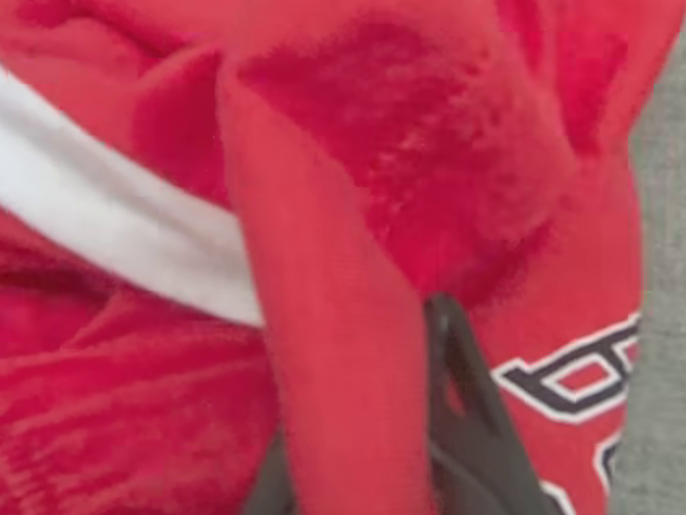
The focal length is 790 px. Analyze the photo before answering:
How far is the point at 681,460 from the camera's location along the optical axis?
10.9 cm

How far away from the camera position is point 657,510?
0.105 m

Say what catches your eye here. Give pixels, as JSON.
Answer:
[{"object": "garment", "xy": [372, 47]}]

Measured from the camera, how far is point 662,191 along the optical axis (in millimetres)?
135

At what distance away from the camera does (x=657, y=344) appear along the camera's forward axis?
11.8 centimetres
